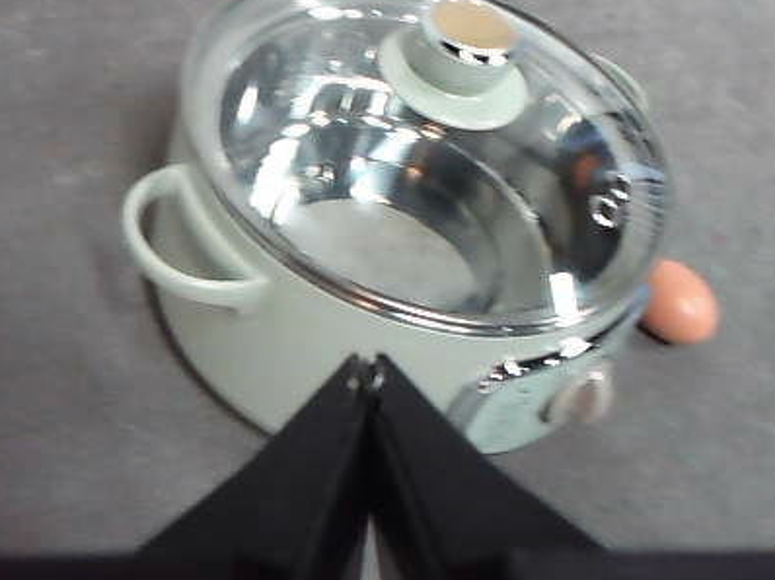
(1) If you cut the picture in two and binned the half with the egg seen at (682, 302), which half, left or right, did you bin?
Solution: Right
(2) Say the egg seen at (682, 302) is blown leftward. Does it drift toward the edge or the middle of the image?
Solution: The middle
